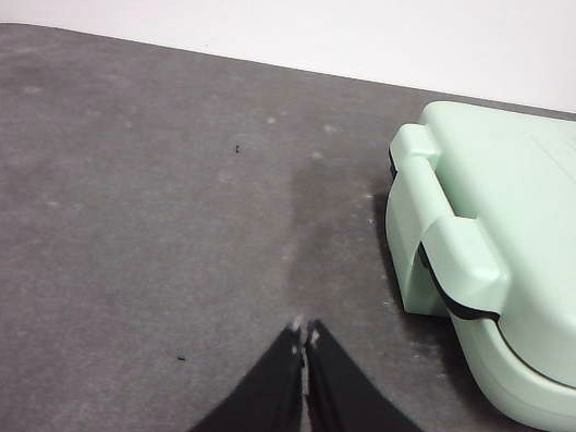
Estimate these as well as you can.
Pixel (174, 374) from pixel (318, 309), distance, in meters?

0.094 meters

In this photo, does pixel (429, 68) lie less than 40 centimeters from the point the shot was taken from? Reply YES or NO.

NO

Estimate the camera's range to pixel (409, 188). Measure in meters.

0.307 meters

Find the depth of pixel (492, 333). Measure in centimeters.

22.2 centimeters

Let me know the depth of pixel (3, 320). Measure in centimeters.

25.9 centimeters

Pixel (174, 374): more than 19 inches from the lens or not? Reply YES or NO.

NO

